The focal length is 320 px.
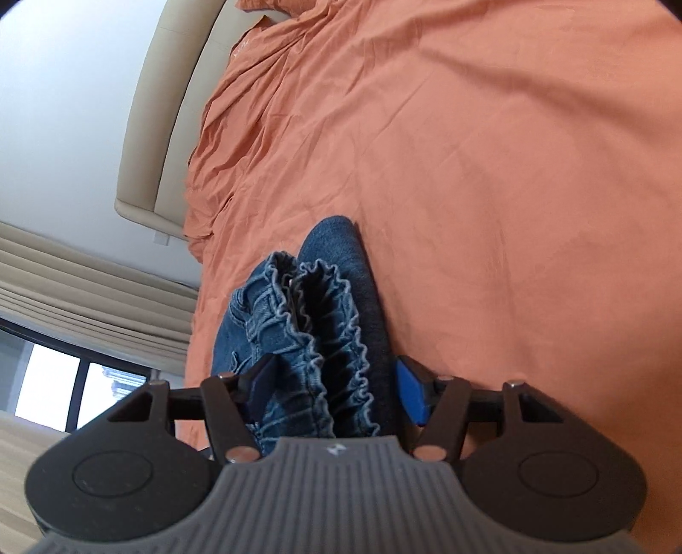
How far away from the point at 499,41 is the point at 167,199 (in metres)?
1.595

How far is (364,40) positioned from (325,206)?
7.45 inches

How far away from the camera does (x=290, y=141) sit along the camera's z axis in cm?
42.1

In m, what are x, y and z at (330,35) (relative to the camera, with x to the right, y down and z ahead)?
(-0.018, -0.427, 0.413)

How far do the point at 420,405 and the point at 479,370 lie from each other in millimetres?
28

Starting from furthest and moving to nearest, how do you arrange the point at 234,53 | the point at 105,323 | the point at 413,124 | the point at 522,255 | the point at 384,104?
the point at 105,323 > the point at 234,53 > the point at 384,104 > the point at 413,124 > the point at 522,255

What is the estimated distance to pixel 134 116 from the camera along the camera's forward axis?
102.6 centimetres

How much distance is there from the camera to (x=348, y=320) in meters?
0.134

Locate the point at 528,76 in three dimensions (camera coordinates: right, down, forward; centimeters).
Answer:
(8.0, -9.0, 9.5)

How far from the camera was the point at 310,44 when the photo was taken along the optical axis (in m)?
0.471

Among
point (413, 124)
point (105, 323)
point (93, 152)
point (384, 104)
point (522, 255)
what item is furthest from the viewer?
point (105, 323)

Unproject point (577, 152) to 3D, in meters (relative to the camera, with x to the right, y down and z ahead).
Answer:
(0.080, -0.045, 0.078)

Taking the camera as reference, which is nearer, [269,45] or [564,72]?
[564,72]

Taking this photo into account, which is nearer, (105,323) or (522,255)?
(522,255)

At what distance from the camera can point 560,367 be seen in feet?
0.246

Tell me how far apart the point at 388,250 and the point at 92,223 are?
6.619 feet

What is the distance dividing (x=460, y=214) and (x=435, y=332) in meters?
0.051

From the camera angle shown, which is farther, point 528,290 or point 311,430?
point 311,430

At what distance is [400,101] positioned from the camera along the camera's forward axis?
18.7 cm

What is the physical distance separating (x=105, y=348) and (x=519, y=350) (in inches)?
72.96

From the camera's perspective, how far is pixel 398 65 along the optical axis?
19.8 centimetres

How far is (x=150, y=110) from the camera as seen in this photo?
40.32 inches

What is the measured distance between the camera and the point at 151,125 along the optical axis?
3.542 feet
